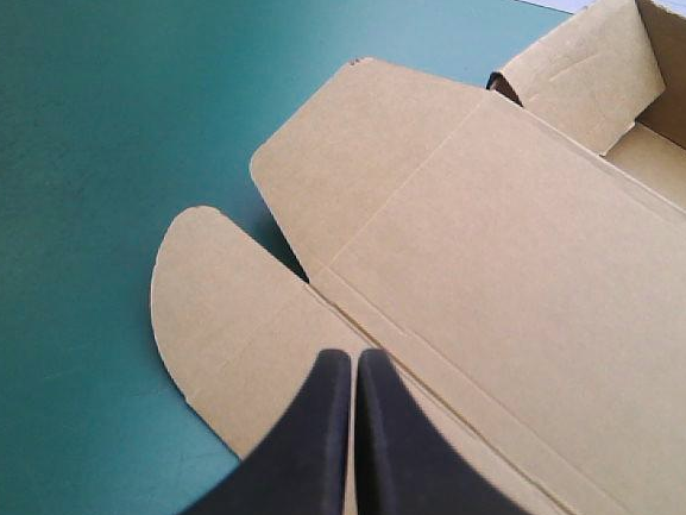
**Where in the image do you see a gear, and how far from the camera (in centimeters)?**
This image doesn't seem to have a gear in it.

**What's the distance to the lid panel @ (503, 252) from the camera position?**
35.7cm.

